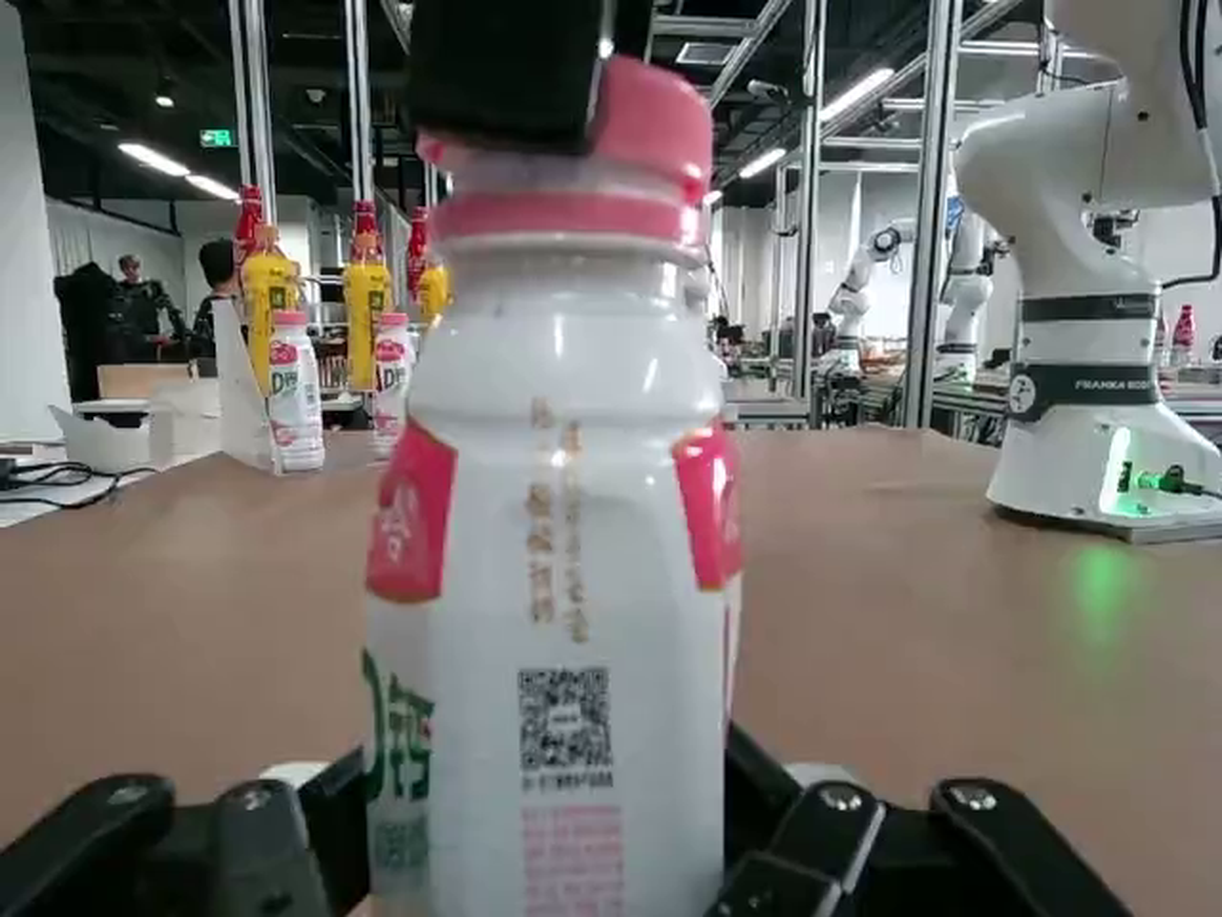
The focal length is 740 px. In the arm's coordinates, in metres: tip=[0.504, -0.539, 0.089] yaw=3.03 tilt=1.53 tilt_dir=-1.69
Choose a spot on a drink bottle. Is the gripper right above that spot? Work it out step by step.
Drink bottle: at (564, 631)
Where the gripper would land: below the image
Error right in the image ≈ 0.003 m
Error up in the image ≈ -0.055 m (as if seen from straight overhead; perspective puts the point's pixel above the landing spot)
Image right, in the arm's axes = (cos(yaw), sin(yaw)) = (cos(3.03), sin(3.03)) = (-0.994, 0.111)
Image up, in the arm's axes = (-sin(yaw), cos(yaw)) = (-0.111, -0.994)
Move = error right * image right + error up * image up = 0.003 * (-0.994, 0.111) + (-0.055) * (-0.111, -0.994) = (0.003, 0.055) m
Target = tip + move = (0.504, -0.539) + (0.003, 0.055) = (0.507, -0.484) m
Length of the move = sqrt(0.003^2 + 0.055^2) = 0.055 m
Lined up (within 0.02 m)? 0.055 >= 0.02, so no
